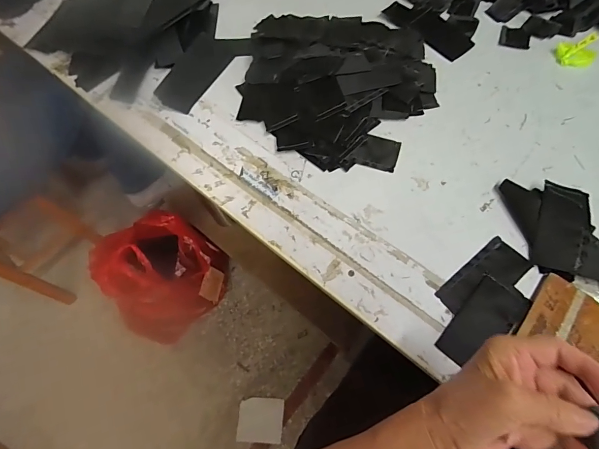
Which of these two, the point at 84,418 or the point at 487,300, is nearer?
the point at 487,300

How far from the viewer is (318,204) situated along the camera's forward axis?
0.496 metres

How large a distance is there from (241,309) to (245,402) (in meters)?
0.273

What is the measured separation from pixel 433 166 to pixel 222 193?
302 mm

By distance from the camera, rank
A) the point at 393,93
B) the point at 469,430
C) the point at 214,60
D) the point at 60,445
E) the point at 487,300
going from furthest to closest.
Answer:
1. the point at 60,445
2. the point at 214,60
3. the point at 393,93
4. the point at 487,300
5. the point at 469,430

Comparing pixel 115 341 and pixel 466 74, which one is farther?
pixel 115 341

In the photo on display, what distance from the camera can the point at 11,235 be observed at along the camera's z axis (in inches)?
47.42

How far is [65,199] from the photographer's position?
4.240 ft

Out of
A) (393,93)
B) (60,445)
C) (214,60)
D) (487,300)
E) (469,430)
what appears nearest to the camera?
(469,430)

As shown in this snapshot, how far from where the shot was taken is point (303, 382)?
1.089 meters

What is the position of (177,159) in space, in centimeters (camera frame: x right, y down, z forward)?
(-18.2, -9.8, 54.6)

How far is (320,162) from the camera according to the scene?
0.515 metres

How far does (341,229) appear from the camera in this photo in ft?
1.570

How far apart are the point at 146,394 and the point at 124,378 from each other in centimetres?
9.2

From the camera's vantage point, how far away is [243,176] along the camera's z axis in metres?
0.524

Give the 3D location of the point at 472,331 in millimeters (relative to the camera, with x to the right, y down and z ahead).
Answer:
(200, 124, 413)

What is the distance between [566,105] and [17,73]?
1.437m

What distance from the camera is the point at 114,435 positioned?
43.83 inches

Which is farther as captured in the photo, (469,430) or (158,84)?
(158,84)

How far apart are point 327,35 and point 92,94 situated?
408mm

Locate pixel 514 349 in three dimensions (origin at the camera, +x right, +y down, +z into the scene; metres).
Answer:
(0.156, 0.091, 0.259)

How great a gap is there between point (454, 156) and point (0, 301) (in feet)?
4.861

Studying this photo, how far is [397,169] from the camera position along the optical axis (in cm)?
50.9
